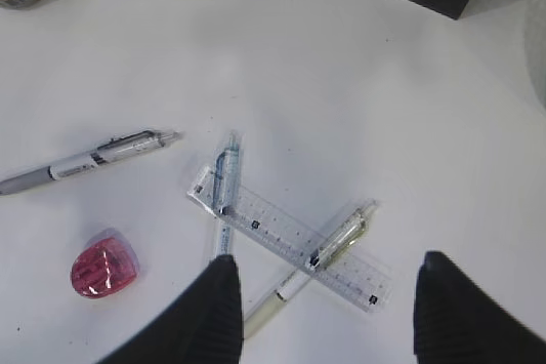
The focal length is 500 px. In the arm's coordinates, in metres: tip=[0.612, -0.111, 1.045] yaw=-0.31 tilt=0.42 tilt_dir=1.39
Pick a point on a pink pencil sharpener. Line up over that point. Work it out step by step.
Pink pencil sharpener: at (103, 269)
Where the gripper would land: (337, 193)
Gap right in the picture ~ -0.167 m
Gap up in the picture ~ -0.052 m
Picture right, in the arm's axes = (cos(yaw), sin(yaw)) = (cos(-0.31), sin(-0.31)) = (0.952, -0.305)
Picture up, in the arm's axes = (-sin(yaw), cos(yaw)) = (0.305, 0.952)
Move = gap right * picture right + gap up * picture up = -0.167 * (0.952, -0.305) + (-0.052) * (0.305, 0.952) = (-0.175, 0.001) m
Target = tip + move = (0.612, -0.111) + (-0.175, 0.001) = (0.437, -0.110) m
Length of the move = sqrt((-0.175)**2 + 0.001**2) = 0.175 m
Lined up to begin with (within 0.02 m)? 0.175 >= 0.02, so no
